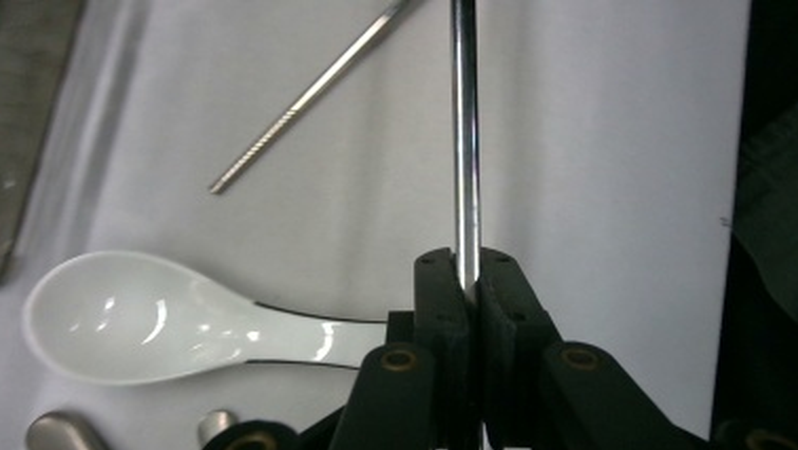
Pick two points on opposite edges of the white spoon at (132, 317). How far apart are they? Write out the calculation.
True size ≈ 8.7 cm
Opposite edges: (24, 317), (315, 317)
Size in the image = 315 - 24 = 291 px
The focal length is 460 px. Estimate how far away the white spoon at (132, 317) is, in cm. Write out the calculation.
Depth = focal length × true size / size in the image = 460 × 8.7 / 291 = 13.8 cm
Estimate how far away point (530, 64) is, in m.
0.161
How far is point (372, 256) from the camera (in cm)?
15.5
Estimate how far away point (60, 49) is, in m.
0.168
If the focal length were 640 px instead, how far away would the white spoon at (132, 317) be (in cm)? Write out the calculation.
Depth = focal length × true size / size in the image = 640 × 8.7 / 291 = 19.1 cm
